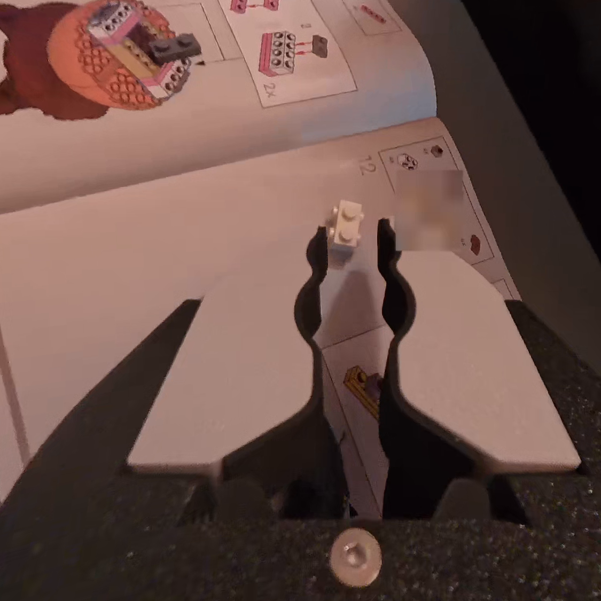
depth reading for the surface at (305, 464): 7.8 centimetres
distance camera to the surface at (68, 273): 14.7 centimetres
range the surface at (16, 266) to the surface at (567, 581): 15.8 centimetres
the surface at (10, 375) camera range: 14.1 centimetres
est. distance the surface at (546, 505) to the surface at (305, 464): 3.8 centimetres
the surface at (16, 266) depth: 14.6 centimetres
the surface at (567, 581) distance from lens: 4.7 centimetres
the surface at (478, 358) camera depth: 7.7 centimetres
